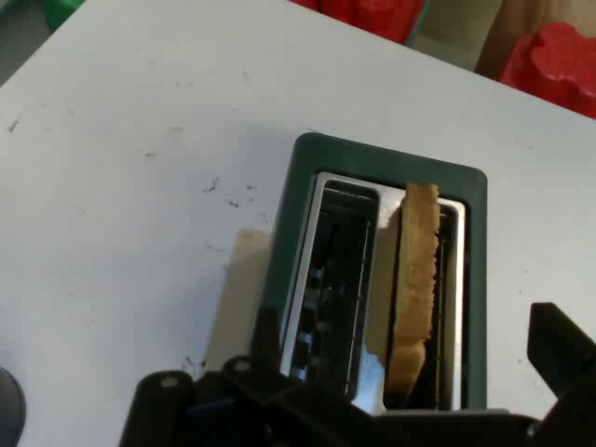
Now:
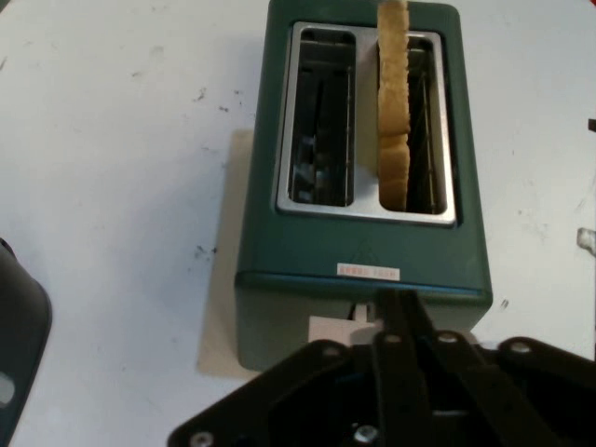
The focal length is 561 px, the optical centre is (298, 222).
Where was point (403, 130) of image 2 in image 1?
[422, 337]
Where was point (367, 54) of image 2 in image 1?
[389, 219]
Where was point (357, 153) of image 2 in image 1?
[367, 333]
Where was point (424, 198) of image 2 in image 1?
[430, 382]
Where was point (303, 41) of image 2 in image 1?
[326, 189]
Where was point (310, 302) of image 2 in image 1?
out of view
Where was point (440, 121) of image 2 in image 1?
[456, 305]
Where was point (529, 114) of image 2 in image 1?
[539, 250]
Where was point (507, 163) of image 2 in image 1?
[512, 302]
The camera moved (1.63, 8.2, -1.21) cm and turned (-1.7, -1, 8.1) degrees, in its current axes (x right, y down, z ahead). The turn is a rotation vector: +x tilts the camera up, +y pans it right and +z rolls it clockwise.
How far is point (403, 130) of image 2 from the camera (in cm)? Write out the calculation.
Same point in image 1: (422, 337)
Lens distortion: small
Without the rotation = (422, 337) rotated by (1.7, 1, -8.1) degrees = (445, 301)
Shift in y = 301 - 130 = 171 px
Pixels from centre = 301 - 222 = 79 px
Depth = (focal length * move down - pixels from centre * move ahead) / shift = (561 * 8.2 - 79 * (-1.21)) / 171 = (4600.2 - (-95.59)) / 171 = 4695.79 / 171 = 27.5 cm
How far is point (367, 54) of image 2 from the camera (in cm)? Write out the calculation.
Same point in image 1: (389, 219)
Lens distortion: small
Without the rotation = (389, 219) rotated by (1.7, 1, -8.1) degrees = (397, 189)
Shift in y = 189 - 54 = 135 px
Pixels from centre = 189 - 222 = -33 px
Depth = (focal length * move down - pixels from centre * move ahead) / shift = (561 * 8.2 - (-33) * (-1.21)) / 135 = (4600.2 - 39.93) / 135 = 4560.27 / 135 = 33.8 cm
